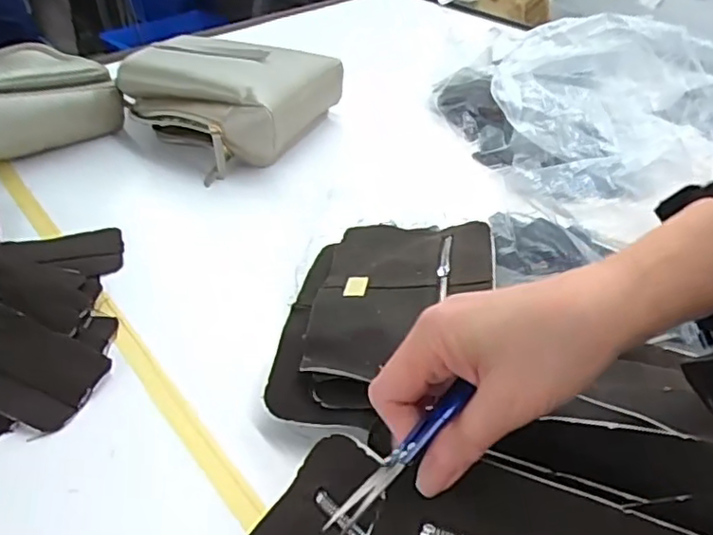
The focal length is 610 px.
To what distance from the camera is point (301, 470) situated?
349 mm

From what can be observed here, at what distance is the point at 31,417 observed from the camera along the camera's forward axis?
1.361ft

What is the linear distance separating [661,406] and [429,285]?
174 millimetres

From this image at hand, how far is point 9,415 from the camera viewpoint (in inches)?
16.23

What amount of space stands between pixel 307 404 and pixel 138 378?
13.5 centimetres

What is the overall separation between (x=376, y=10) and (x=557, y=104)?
2.387 feet

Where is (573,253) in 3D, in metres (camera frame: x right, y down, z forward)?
(0.159, -0.010, 0.449)

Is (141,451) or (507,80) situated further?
(507,80)

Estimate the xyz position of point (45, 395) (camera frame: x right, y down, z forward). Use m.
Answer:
(-0.218, 0.089, 0.428)

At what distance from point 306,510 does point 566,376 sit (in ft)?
0.55

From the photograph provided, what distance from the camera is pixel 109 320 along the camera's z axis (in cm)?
48.9

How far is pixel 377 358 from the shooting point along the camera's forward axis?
1.342ft

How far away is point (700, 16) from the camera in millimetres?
1043

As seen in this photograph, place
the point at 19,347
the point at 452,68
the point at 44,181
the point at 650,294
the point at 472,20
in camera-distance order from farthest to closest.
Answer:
the point at 452,68
the point at 472,20
the point at 44,181
the point at 19,347
the point at 650,294

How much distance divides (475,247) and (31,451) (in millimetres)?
355

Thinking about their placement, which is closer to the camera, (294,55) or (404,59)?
(294,55)

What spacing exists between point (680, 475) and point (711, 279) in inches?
4.06

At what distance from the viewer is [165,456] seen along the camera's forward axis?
0.39 metres

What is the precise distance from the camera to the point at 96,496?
37.5 cm

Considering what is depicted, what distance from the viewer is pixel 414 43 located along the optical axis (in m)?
1.11

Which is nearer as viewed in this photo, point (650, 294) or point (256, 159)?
point (650, 294)

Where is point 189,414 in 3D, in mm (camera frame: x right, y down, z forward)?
(-115, 101, 421)

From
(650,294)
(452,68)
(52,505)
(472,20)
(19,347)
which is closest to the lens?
(650,294)
